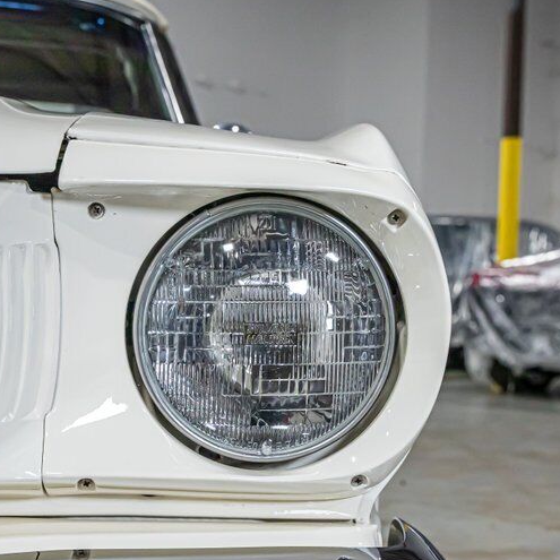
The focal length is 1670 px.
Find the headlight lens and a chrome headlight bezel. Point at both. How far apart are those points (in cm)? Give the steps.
Headlight lens: pixel (264, 329), depth ≈ 110.4 cm
Chrome headlight bezel: pixel (148, 290), depth ≈ 109.6 cm
Difference across the image ≈ 8.0 cm
Depth difference = 110.4 − 109.6 = 0.8 cm
Straight-line distance = √(difference across the image² + depth difference²) = √(8.0² + 0.8²) = 8.0 cm
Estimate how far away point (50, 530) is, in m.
1.077
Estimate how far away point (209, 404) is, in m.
1.103
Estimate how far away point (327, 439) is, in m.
1.105
